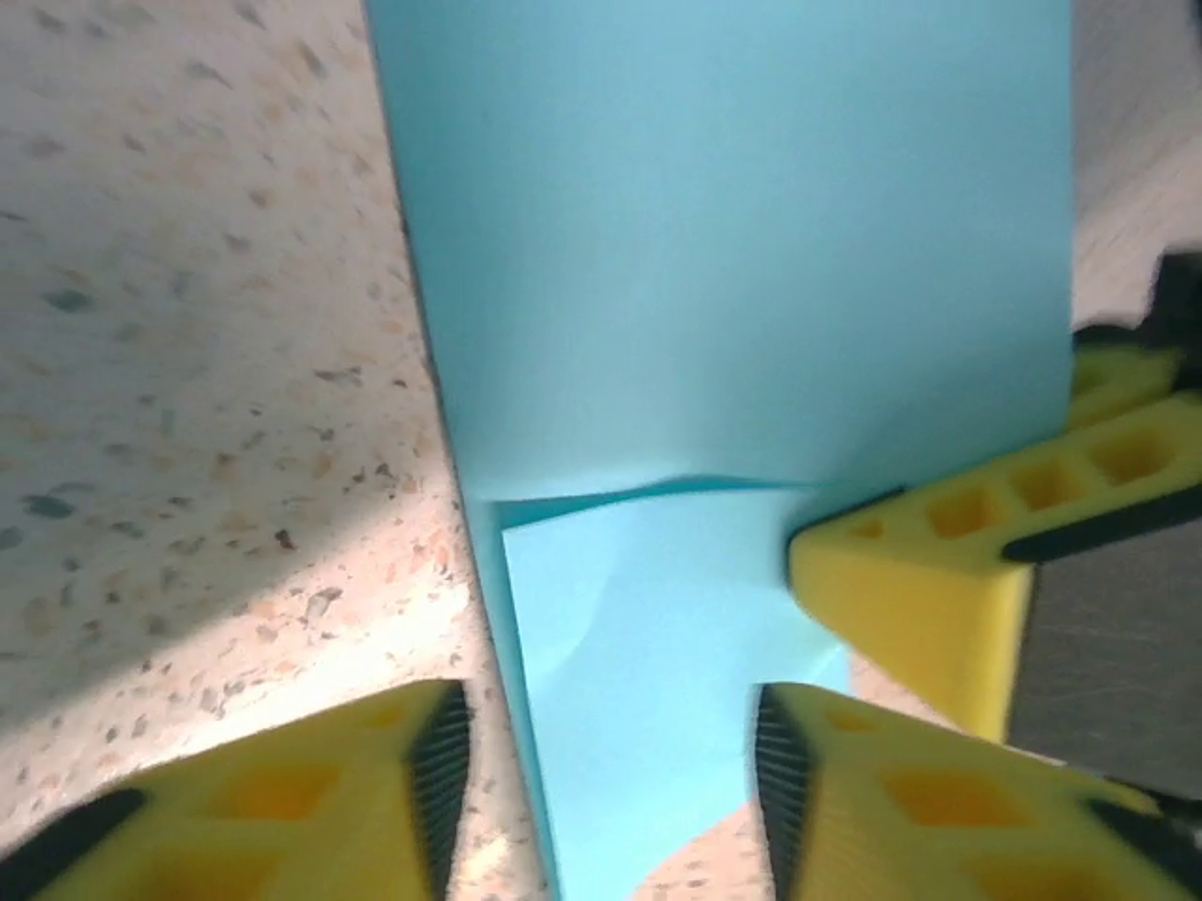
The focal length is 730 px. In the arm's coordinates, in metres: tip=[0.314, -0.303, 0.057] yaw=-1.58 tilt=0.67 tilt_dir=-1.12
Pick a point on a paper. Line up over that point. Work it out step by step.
Paper: pixel (658, 609)
Where the gripper would land: (466, 604)
Error right in the image ≈ 0.033 m
Error up in the image ≈ -0.005 m
Image right, in the arm's axes = (cos(yaw), sin(yaw)) = (cos(-1.58), sin(-1.58)) = (-0.009, -1.000)
Image up, in the arm's axes = (-sin(yaw), cos(yaw)) = (1.000, -0.009)
Move = error right × image right + error up × image up = 0.033 × (-0.009, -1.000) + (-0.005) × (1.000, -0.009) = (-0.005, -0.033) m
New position = tip + move = (0.314, -0.303) + (-0.005, -0.033) = (0.309, -0.336) m
Length of the move = √((-0.005)² + (-0.033)²) = 0.033 m
Lined up before moving (within 0.02 m)? 0.033 ≥ 0.02, so no
